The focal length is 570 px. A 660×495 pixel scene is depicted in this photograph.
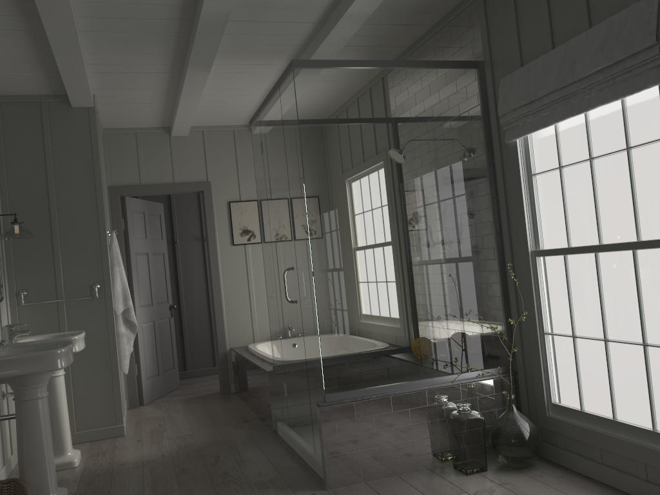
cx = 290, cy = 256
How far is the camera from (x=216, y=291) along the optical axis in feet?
19.2

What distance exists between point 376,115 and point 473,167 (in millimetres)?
685

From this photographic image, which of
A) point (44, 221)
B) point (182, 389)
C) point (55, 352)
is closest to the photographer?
point (55, 352)

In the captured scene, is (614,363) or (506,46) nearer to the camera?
(614,363)

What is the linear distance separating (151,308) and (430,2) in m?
4.00

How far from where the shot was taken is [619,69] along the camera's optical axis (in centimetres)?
246

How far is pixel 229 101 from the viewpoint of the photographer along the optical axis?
204 inches

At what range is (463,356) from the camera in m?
3.36

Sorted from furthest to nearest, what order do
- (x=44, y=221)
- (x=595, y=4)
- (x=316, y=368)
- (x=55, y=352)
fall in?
(x=44, y=221), (x=316, y=368), (x=55, y=352), (x=595, y=4)

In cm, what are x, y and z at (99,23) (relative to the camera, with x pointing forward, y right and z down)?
(342, -114, -140)

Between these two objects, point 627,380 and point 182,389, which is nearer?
point 627,380

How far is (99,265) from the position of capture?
15.1 feet

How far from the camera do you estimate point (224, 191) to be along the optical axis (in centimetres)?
595

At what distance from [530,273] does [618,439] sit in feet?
3.09

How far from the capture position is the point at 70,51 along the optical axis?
3.55 m

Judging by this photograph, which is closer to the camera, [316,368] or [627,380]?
[627,380]

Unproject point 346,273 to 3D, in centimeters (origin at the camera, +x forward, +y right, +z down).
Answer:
(320, 32, 10)

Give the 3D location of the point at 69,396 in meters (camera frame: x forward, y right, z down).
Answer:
(4.49, -1.74, 1.10)

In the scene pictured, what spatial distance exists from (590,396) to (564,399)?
19cm

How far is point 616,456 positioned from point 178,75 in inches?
148

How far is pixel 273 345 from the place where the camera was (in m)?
4.22

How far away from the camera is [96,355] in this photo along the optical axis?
15.0ft

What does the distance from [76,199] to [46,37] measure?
4.64 feet
